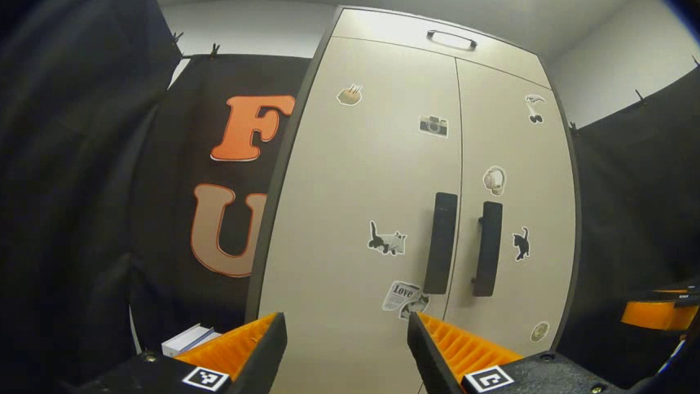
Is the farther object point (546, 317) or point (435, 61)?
point (435, 61)

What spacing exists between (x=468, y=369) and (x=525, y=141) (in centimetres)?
42.2

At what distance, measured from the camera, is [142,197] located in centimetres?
64.8

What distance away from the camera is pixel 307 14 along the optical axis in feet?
4.16

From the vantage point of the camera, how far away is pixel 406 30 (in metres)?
0.43

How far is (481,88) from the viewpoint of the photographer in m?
0.39

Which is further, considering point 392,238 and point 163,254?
point 163,254

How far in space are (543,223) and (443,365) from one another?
36.1 cm

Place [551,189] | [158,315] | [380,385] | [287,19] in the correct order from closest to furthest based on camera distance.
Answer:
[380,385]
[551,189]
[158,315]
[287,19]

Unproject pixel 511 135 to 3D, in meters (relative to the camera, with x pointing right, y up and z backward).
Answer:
(0.269, 0.114, -0.364)

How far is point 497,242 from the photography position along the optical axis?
290 mm

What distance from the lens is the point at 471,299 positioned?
301 millimetres

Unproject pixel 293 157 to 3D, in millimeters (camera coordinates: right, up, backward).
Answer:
(-76, 60, -343)

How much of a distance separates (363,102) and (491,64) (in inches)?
12.27

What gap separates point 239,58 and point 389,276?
107.6cm

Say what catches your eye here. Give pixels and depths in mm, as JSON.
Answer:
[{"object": "pale cabinet", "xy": [361, 162], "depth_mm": 343}, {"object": "box", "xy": [190, 339], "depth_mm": 346}]

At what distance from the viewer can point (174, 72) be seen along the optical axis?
78.8 cm

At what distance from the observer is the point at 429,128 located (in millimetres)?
361
